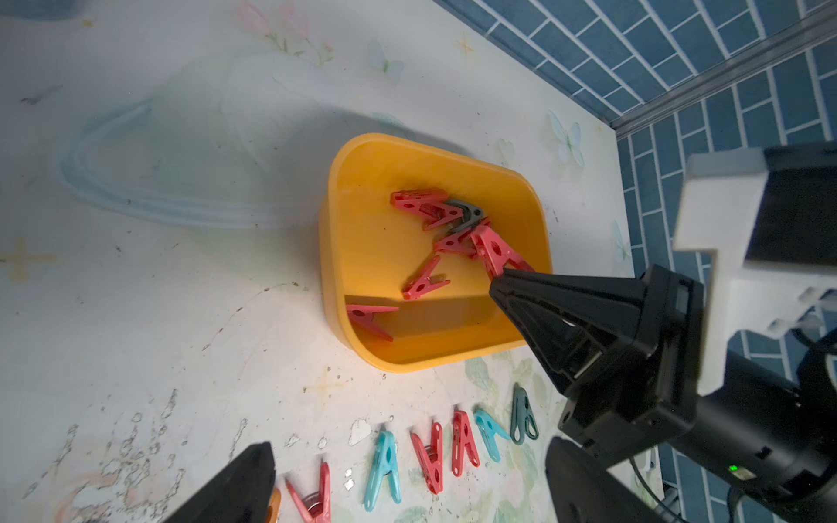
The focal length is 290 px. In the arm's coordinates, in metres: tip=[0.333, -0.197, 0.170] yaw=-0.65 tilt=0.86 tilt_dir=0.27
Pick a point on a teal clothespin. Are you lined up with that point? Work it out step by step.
Teal clothespin: pixel (385, 465)
Spot straight below the gripper: (291, 381)
Error right in the image ≈ 0.076 m
Error up in the image ≈ -0.068 m
Image right, in the arm's axes = (cos(yaw), sin(yaw)) = (cos(-0.65), sin(-0.65)) = (0.796, -0.605)
Image up, in the arm's axes = (-sin(yaw), cos(yaw)) = (0.605, 0.796)
Move = error right × image right + error up × image up = 0.076 × (0.796, -0.605) + (-0.068) × (0.605, 0.796) = (0.019, -0.100) m
New position = tip + move = (0.333, -0.197) + (0.019, -0.100) = (0.352, -0.297) m
Distance to move = √(0.019² + (-0.100)²) = 0.102 m
Lined up (within 0.02 m)? 0.102 ≥ 0.02, so no
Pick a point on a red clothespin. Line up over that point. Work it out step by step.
Red clothespin: pixel (428, 458)
Spot straight below the gripper: (291, 381)
Error right in the image ≈ 0.127 m
Error up in the image ≈ -0.076 m
Image right, in the arm's axes = (cos(yaw), sin(yaw)) = (cos(-0.65), sin(-0.65)) = (0.796, -0.605)
Image up, in the arm's axes = (-sin(yaw), cos(yaw)) = (0.605, 0.796)
Move = error right × image right + error up × image up = 0.127 × (0.796, -0.605) + (-0.076) × (0.605, 0.796) = (0.055, -0.137) m
New position = tip + move = (0.333, -0.197) + (0.055, -0.137) = (0.388, -0.334) m
Distance to move = √(0.055² + (-0.137)²) = 0.148 m
Already lined up (within 0.02 m)? 0.148 ≥ 0.02, so no
